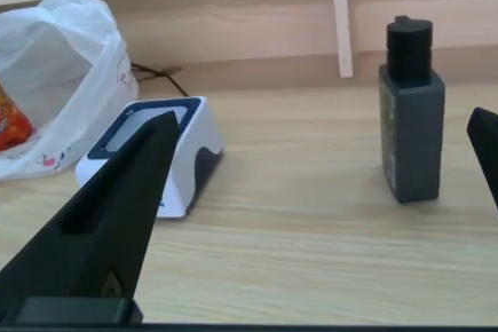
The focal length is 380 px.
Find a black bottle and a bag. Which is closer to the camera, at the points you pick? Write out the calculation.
Black bottle: at (410, 84), depth ≈ 25.3 cm
Bag: at (54, 41), depth ≈ 55.4 cm
Compare the depths: 25.3 < 55.4
Closer: black bottle
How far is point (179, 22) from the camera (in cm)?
66.0
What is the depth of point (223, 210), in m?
0.329
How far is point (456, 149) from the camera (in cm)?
34.4
